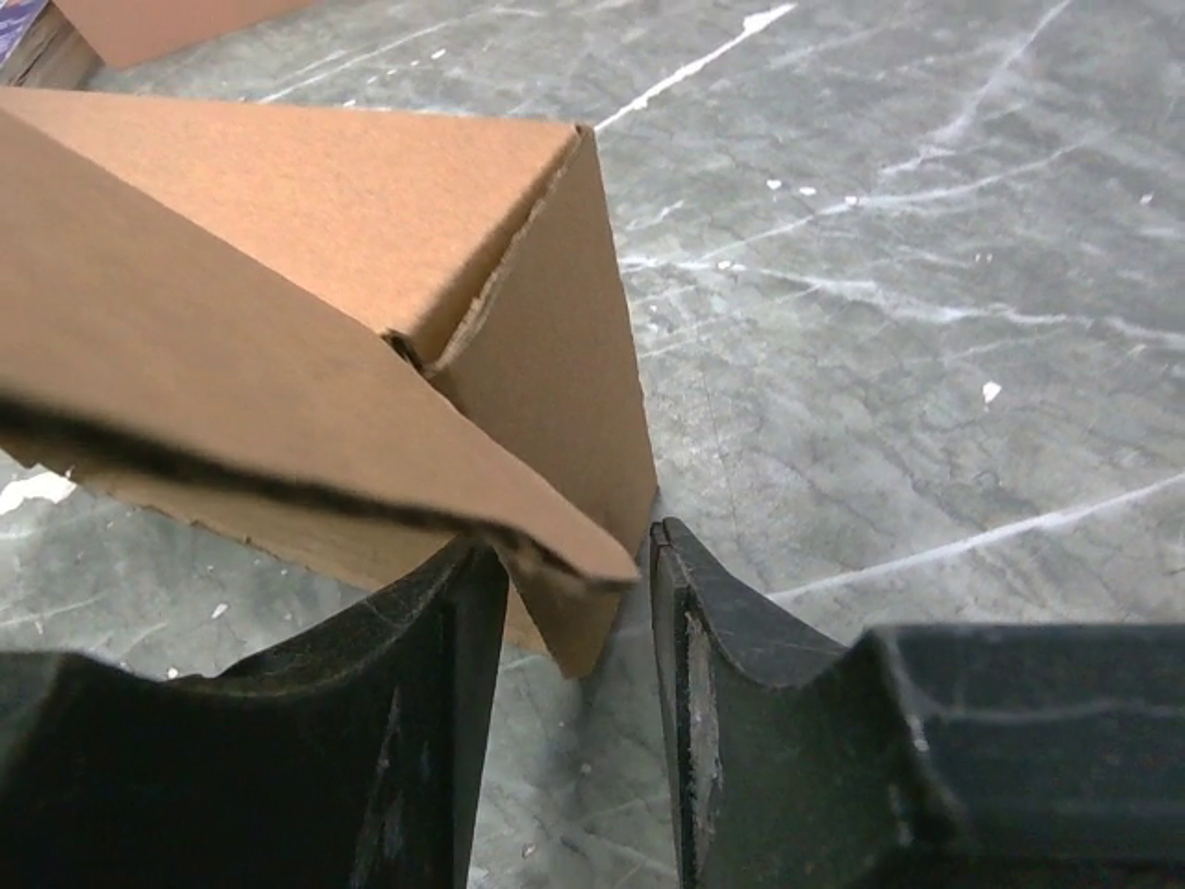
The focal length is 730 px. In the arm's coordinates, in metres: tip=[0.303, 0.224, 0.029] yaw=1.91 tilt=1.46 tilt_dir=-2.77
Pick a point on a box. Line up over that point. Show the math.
Box: pixel (323, 334)
Spot straight below the gripper: (591, 521)
Offset right in the picture ~ -0.012 m
Offset up in the picture ~ -0.014 m, after correcting for the viewing angle (in raw pixels, the point is above the landing spot)
Picture right, in the arm's axes = (cos(yaw), sin(yaw)) = (cos(1.91), sin(1.91)) = (-0.333, 0.943)
Picture up, in the arm's axes = (-sin(yaw), cos(yaw)) = (-0.943, -0.333)
Move = offset right * picture right + offset up * picture up = -0.012 * (-0.333, 0.943) + (-0.014) * (-0.943, -0.333) = (0.017, -0.007) m
Goal = tip + move = (0.303, 0.224) + (0.017, -0.007) = (0.320, 0.217) m
Distance to move = sqrt(0.017**2 + (-0.007)**2) = 0.018 m
Lined up to begin with (within 0.02 m)? 0.018 < 0.02, so yes
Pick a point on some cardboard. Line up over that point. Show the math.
Cardboard: pixel (130, 32)
Spot straight below the gripper: (591, 521)
Offset right in the picture ~ -0.245 m
Offset up in the picture ~ 0.300 m
Picture right, in the arm's axes = (cos(yaw), sin(yaw)) = (cos(1.91), sin(1.91)) = (-0.333, 0.943)
Picture up, in the arm's axes = (-sin(yaw), cos(yaw)) = (-0.943, -0.333)
Move = offset right * picture right + offset up * picture up = -0.245 * (-0.333, 0.943) + 0.300 * (-0.943, -0.333) = (-0.201, -0.331) m
Goal = tip + move = (0.303, 0.224) + (-0.201, -0.331) = (0.102, -0.107) m
Distance to move = sqrt((-0.201)**2 + (-0.331)**2) = 0.387 m
Lined up to begin with (within 0.02 m)? 0.387 >= 0.02, so no
